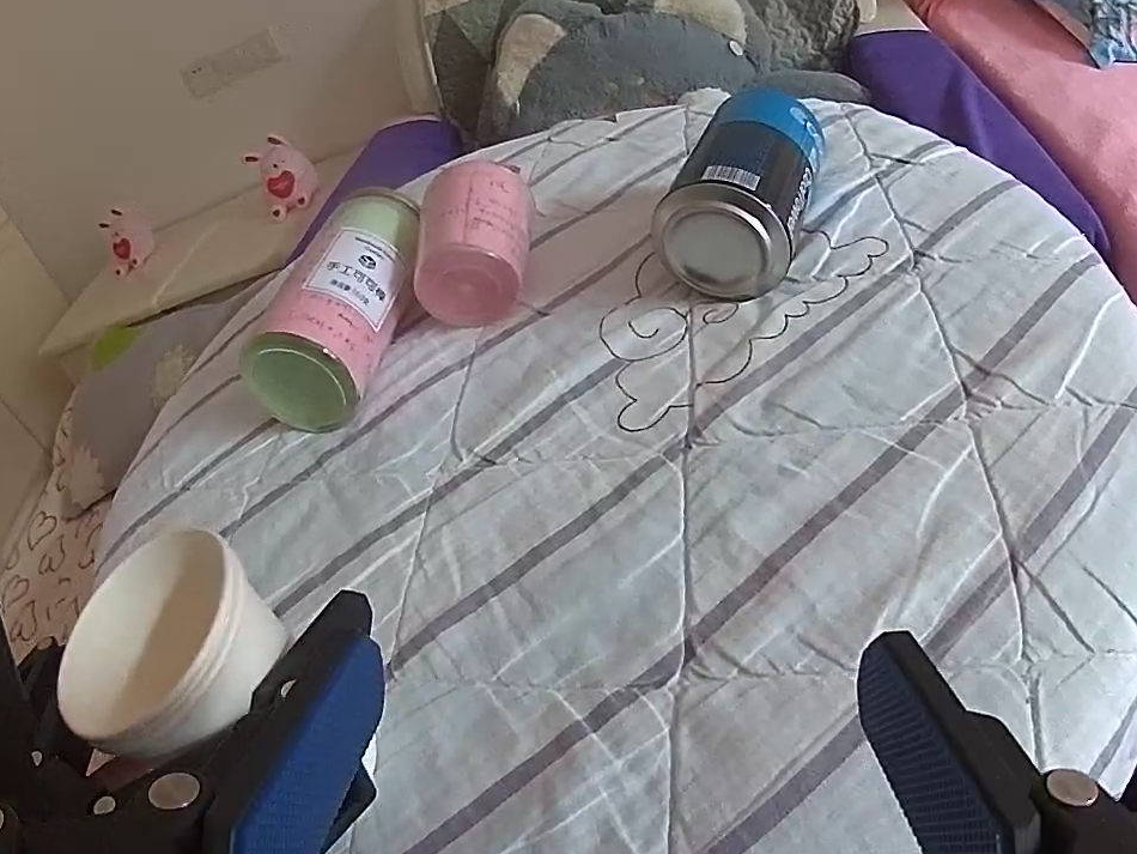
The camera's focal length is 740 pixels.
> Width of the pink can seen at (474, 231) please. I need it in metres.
About 0.055 metres.
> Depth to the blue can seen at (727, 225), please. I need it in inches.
Roughly 11.9 inches.
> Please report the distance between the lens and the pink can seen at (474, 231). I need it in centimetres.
Estimated at 34.6 centimetres.
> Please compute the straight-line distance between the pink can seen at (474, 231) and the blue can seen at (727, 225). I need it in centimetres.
It's about 12.5 centimetres.
